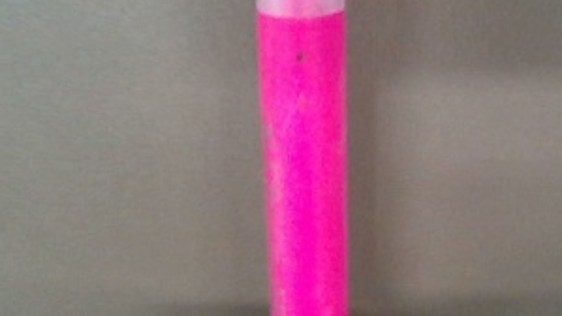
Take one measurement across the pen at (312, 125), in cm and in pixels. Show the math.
Physical size ≈ 1.4 cm
Opposite edges: (263, 126), (345, 125)
Size in the image = sqrt((345 - 263)^2 + (126 - 125)^2) = 82 px
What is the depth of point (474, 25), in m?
0.144
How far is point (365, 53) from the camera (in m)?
0.147
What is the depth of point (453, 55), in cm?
14.6
